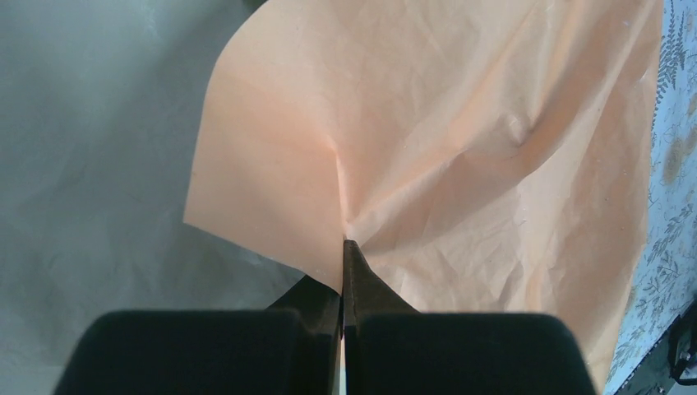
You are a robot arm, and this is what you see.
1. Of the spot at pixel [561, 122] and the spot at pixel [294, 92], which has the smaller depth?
spot at pixel [294, 92]
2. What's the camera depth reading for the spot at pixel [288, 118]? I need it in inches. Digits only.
5.1
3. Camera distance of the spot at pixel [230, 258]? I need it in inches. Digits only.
5.2
